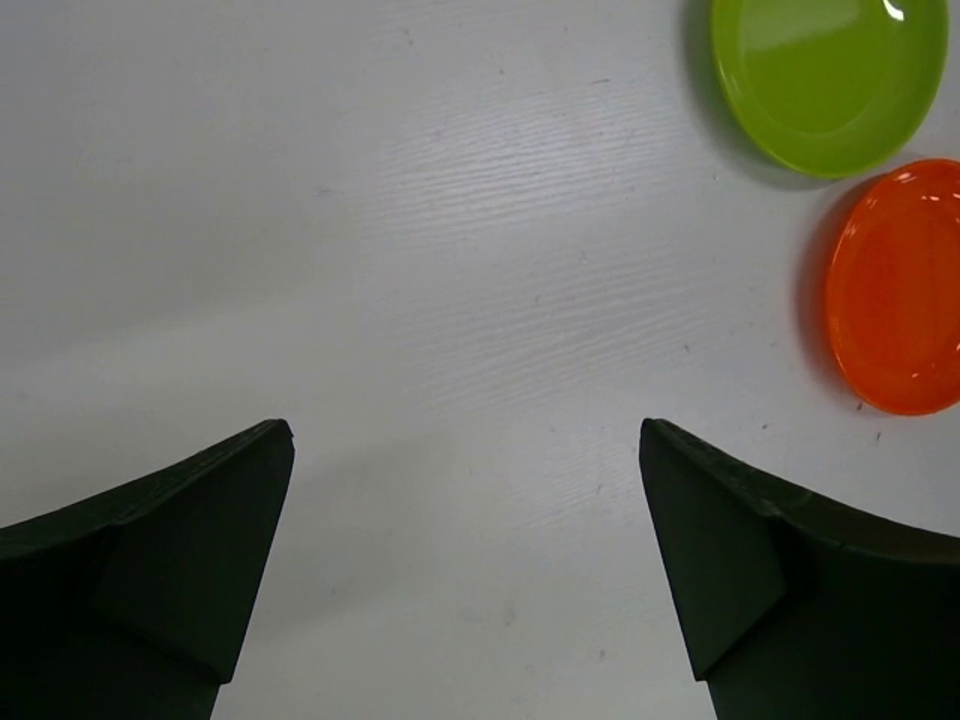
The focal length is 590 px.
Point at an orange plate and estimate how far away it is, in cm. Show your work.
Location: (894, 263)
Endpoints: (892, 173), (892, 411)
Apparent span = 411 - 173 = 238 px
Physical span: about 13.9 cm
Depth = focal length * physical span / apparent span = 590 * 13.9 / 238 = 34.5 cm
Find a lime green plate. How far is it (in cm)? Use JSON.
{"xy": [828, 81], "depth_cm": 32.0}
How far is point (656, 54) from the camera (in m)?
0.298
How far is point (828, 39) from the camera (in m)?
0.318
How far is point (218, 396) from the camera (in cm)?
26.6
